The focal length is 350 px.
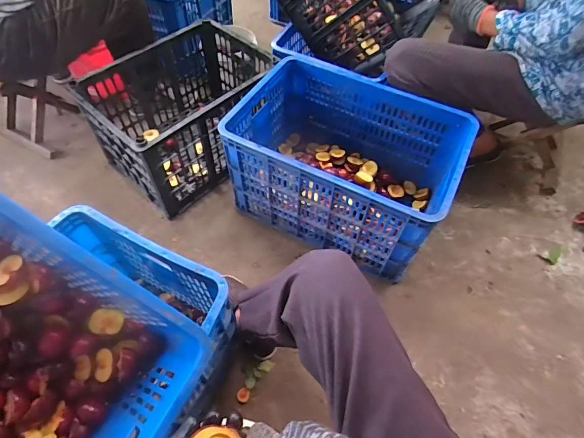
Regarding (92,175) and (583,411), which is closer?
(583,411)

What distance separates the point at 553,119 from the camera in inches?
36.42

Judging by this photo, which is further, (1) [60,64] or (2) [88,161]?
(2) [88,161]

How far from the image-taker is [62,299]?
21.39 inches

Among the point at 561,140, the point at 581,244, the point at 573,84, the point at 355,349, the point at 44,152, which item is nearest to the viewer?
the point at 355,349

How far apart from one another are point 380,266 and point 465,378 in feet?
1.031

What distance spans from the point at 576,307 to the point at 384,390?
77.0 cm

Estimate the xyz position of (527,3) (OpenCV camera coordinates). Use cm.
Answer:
(68.8, -62.8, 103.0)

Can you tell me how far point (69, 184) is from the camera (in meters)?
1.165

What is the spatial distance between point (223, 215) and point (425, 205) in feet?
1.996

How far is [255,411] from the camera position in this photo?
79.2 cm

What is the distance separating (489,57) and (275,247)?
0.766m

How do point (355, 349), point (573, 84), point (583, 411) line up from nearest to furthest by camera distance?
point (355, 349) → point (583, 411) → point (573, 84)

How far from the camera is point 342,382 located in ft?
1.410

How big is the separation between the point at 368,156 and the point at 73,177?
37.78 inches

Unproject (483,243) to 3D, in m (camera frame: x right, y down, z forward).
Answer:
(0.555, 0.071, 1.025)

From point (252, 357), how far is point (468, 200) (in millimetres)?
841

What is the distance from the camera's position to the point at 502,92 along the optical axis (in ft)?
3.121

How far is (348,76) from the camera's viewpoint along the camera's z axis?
3.179 feet

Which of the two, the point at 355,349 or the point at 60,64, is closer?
the point at 355,349

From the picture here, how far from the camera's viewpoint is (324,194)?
80.6cm

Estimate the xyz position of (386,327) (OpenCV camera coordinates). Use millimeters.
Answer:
(120, 138, 448)

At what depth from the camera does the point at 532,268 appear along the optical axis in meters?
0.966
